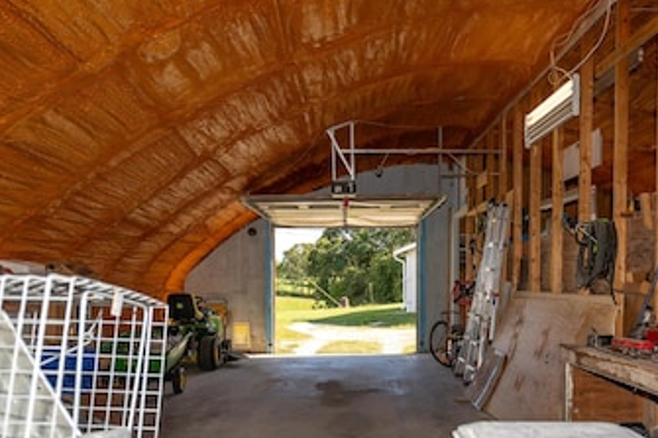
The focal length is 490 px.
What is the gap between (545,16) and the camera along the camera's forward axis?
475 cm

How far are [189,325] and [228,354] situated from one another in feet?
5.54

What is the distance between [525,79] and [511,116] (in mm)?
774

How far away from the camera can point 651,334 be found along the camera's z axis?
2981 mm

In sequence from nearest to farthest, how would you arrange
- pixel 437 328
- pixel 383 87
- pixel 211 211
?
pixel 383 87, pixel 211 211, pixel 437 328

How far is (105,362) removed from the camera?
5047 millimetres

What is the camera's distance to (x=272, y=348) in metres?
10.5

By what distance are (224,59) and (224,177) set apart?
2835mm

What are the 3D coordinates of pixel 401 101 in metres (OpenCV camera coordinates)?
(1.01, -1.53, 6.75)

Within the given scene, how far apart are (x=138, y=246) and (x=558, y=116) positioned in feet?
19.1

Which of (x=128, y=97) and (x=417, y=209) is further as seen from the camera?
(x=417, y=209)

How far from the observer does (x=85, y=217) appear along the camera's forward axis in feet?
17.7

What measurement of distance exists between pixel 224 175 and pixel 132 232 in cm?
145

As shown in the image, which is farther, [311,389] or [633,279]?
[311,389]

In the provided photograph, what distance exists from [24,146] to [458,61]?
4240mm

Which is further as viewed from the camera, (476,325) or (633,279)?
(476,325)

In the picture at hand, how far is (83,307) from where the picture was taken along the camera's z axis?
37.4 inches

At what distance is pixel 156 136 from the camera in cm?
489

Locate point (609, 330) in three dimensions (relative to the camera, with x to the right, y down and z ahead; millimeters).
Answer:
(2305, 926, 3745)

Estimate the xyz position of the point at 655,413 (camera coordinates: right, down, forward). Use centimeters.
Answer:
(224, 133, 304)

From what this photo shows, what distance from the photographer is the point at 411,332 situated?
15.0 meters

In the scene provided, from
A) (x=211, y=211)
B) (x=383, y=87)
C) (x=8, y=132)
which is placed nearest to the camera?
(x=8, y=132)

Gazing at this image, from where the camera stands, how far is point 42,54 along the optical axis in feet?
10.7
